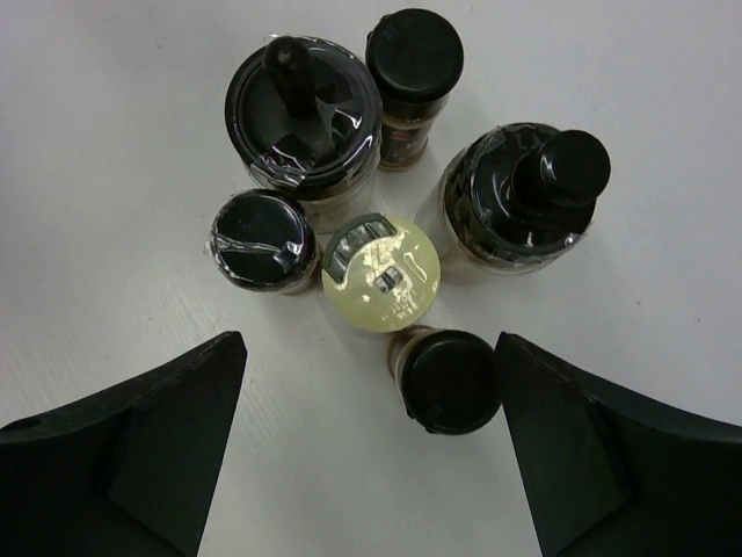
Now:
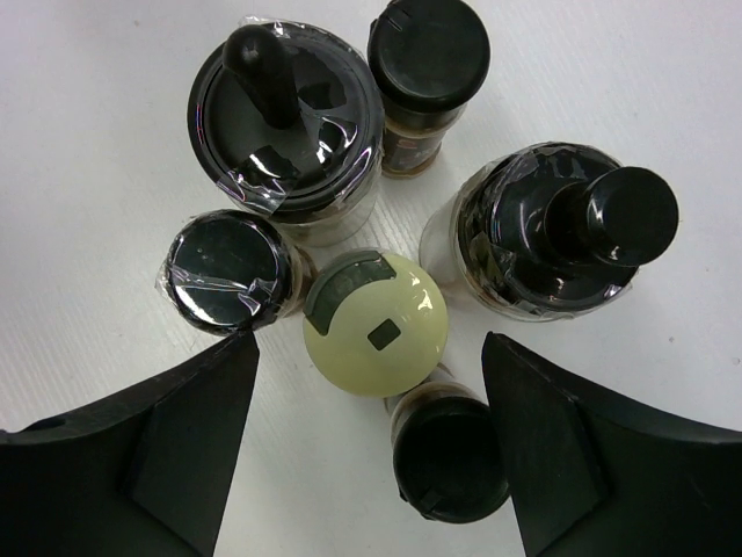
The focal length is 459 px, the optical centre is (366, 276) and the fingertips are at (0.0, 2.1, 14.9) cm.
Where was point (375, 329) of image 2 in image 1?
[381, 275]
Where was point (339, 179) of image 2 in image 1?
[349, 158]
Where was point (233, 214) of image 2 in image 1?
[264, 191]
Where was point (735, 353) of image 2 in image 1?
[695, 312]
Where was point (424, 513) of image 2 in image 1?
[428, 427]
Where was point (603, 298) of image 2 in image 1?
[564, 244]
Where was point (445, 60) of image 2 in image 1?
[428, 61]
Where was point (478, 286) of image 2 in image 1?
[464, 245]
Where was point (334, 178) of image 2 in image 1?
[345, 157]
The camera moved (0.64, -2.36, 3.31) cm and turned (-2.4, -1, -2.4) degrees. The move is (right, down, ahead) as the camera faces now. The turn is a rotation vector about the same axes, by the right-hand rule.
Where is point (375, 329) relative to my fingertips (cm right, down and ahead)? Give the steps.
Same point in image 1: (381, 275)
Lens distortion: small
Corrected for the turn = (381, 275) rotated by (2.4, 1, 2.4) degrees = (389, 257)
Parallax in y = 257 - 329 = -72 px
Pixels from centre = 257 - 276 = -19 px
Depth = (focal length * move down - pixels from centre * move ahead) / parallax = (459 * (-2.36) - (-19) * 3.31) / (-72) = (-1083.24 - (-62.89)) / (-72) = -1020.35 / (-72) = 14.2 cm
Right of the camera = (x - centre x) * depth / focal length = (375 - 366) * 14.2 / 459 = 0.3 cm
Down from the camera = (y - centre y) * depth / focal length = (329 - 276) * 14.2 / 459 = 1.6 cm
Offset = (right, down, depth) - fingertips = (0.3, 1.6, 14.2) - (0.0, 2.1, 14.9) = (0.3, -0.5, -0.7) cm
Between the fingers? yes
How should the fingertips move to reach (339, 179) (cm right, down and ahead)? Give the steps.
Same point in image 1: (349, 158)
Lens distortion: small
Corrected for the turn = (349, 158) rotated by (2.4, 1, 2.4) degrees = (362, 137)
Parallax in y = 137 - 179 = -42 px
Pixels from centre = 137 - 276 = -139 px
Depth = (focal length * move down - pixels from centre * move ahead) / parallax = (459 * (-2.36) - (-139) * 3.31) / (-42) = (-1083.24 - (-460.09)) / (-42) = -623.15 / (-42) = 14.8 cm
Right of the camera = (x - centre x) * depth / focal length = (339 - 366) * 14.8 / 459 = -0.9 cm
Down from the camera = (y - centre y) * depth / focal length = (179 - 276) * 14.8 / 459 = -3.1 cm
Offset = (right, down, depth) - fingertips = (-0.9, -3.1, 14.8) - (0.0, 2.1, 14.9) = (-0.9, -5.2, -0.1) cm
Between the fingers? no
